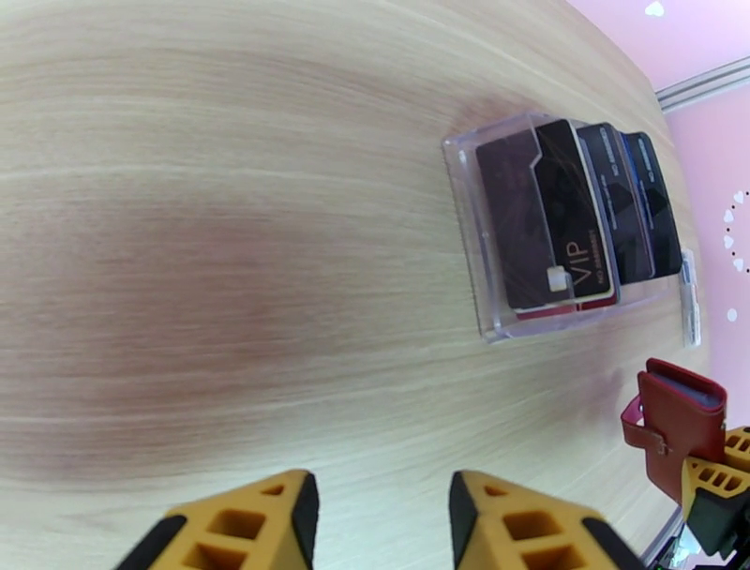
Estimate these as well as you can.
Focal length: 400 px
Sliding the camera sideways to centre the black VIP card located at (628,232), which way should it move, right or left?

Right.

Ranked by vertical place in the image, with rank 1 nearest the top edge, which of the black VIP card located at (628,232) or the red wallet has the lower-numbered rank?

The black VIP card.

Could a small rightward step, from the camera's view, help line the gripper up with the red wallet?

Yes.

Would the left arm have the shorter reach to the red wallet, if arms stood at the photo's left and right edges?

No.

